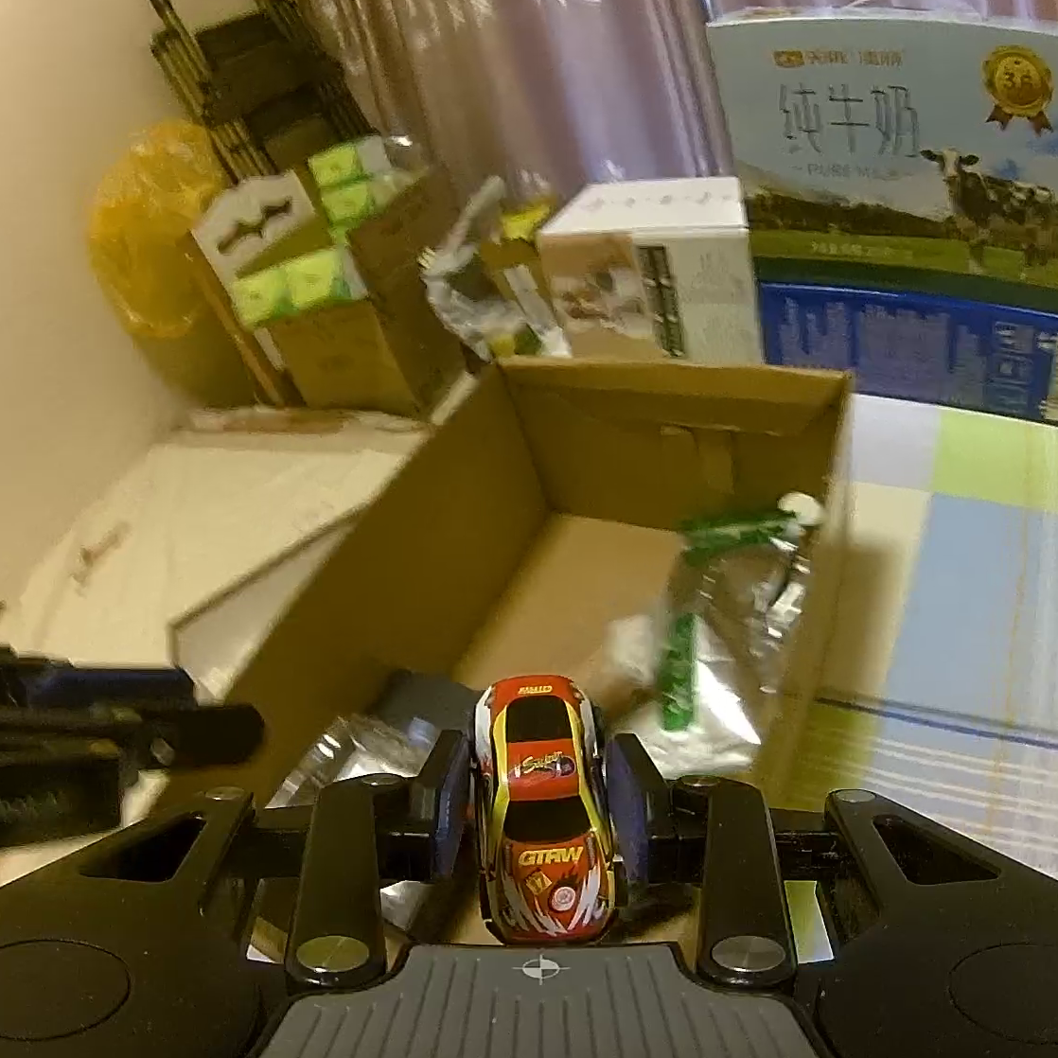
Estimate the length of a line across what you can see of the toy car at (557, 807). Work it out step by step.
Physical size ~ 2.3 cm
Endpoints: (476, 813), (604, 805)
Size in the image = sqrt((604 - 476)**2 + (813 - 805)**2) = 128 px
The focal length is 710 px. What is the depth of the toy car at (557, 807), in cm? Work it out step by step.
Distance = focal length * physical size / size in the image = 710 * 2.3 / 128 = 12.8 cm
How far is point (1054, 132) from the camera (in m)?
0.280
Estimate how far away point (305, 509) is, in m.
1.131
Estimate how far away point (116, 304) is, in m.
1.311
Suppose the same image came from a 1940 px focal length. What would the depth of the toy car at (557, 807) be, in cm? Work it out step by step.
Distance = focal length * physical size / size in the image = 1940 * 2.3 / 128 = 34.9 cm
